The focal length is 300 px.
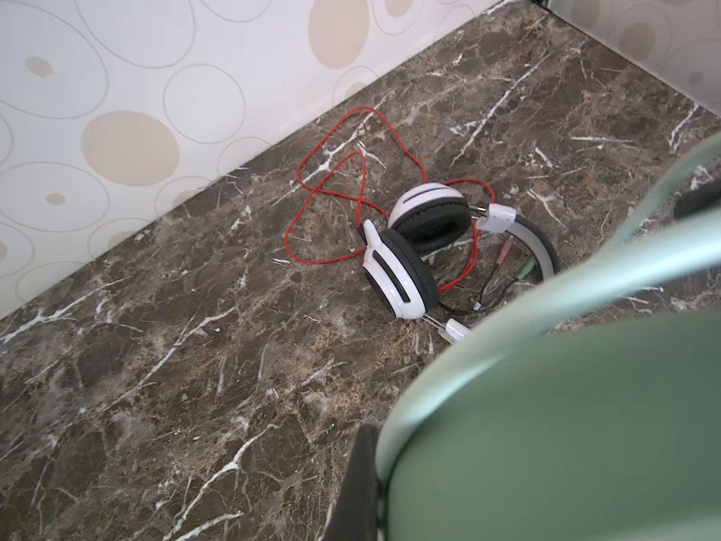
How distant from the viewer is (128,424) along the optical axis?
402 mm

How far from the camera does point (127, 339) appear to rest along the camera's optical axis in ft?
1.459

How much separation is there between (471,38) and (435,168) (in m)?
0.280

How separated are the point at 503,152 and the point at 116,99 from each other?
0.509 meters

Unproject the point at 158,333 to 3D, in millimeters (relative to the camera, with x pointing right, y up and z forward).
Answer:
(-274, -81, 439)

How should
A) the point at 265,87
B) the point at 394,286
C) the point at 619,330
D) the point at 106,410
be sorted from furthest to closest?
the point at 265,87 > the point at 106,410 > the point at 394,286 > the point at 619,330

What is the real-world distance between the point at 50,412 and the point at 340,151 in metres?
0.515

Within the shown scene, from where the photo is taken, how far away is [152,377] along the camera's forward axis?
0.418 metres

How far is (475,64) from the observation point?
514 mm

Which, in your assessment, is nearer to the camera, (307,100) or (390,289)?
(390,289)

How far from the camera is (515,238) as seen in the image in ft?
1.285

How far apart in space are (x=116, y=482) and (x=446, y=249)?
0.480m

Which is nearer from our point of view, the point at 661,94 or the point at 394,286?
the point at 394,286

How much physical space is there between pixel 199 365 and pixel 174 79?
13.42 inches

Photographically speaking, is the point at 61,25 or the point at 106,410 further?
the point at 106,410

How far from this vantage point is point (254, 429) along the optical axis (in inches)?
14.56

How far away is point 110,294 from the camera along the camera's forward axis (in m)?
0.477

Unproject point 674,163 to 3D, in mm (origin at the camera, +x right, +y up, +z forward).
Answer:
(435, 138, 384)

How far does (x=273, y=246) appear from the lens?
0.456 metres

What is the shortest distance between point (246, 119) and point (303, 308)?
293 millimetres

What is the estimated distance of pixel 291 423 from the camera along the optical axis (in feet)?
1.195

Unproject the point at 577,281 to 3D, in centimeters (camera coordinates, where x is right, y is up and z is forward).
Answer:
(3.2, -0.1, 4.2)

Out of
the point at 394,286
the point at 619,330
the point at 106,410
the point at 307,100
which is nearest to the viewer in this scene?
the point at 619,330
